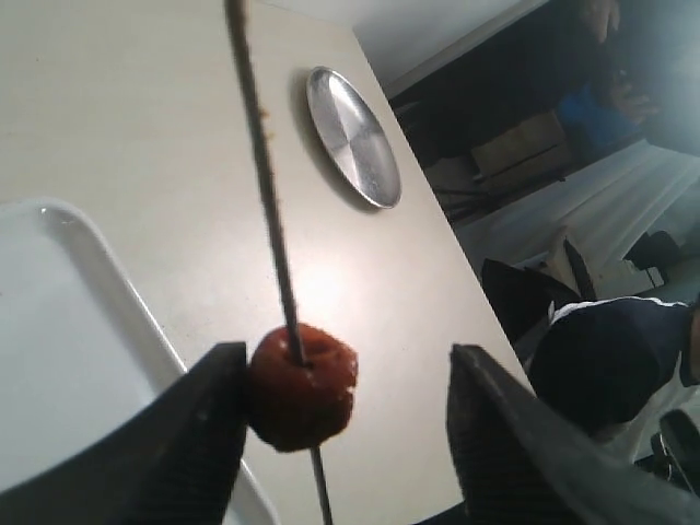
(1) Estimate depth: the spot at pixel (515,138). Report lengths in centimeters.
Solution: About 349.1 centimeters.
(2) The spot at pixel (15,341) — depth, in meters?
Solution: About 0.264 meters.
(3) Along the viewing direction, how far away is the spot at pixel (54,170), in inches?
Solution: About 12.7 inches.
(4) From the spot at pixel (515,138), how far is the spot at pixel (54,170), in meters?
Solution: About 3.461 meters.
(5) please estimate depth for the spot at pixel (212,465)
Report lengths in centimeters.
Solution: About 9.3 centimeters.
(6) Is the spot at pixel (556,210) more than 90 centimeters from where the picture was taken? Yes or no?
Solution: Yes.
